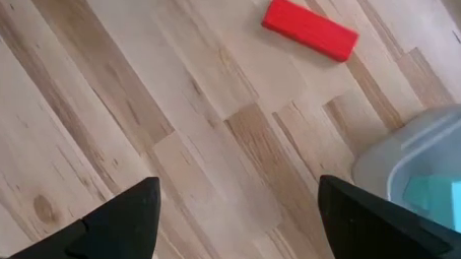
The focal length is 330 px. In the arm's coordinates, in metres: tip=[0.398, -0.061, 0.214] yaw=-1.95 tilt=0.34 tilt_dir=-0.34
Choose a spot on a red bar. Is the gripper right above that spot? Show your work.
Red bar: pixel (310, 27)
Spot straight below the gripper: (226, 147)
Error right in the picture ≈ 0.079 m
Error up in the picture ≈ 0.115 m
Picture right, in the arm's axes = (cos(yaw), sin(yaw)) = (cos(-1.95), sin(-1.95)) = (-0.370, -0.929)
Picture up, in the arm's axes = (-sin(yaw), cos(yaw)) = (0.929, -0.370)
Move = error right · picture right + error up · picture up = 0.079 · (-0.370, -0.929) + 0.115 · (0.929, -0.370) = (0.078, -0.116) m
Target = tip + move = (0.398, -0.061) + (0.078, -0.116) = (0.476, -0.177) m
Length of the move = √(0.078² + (-0.116)²) = 0.140 m
Lined up (within 0.02 m)? 0.140 ≥ 0.02, so no
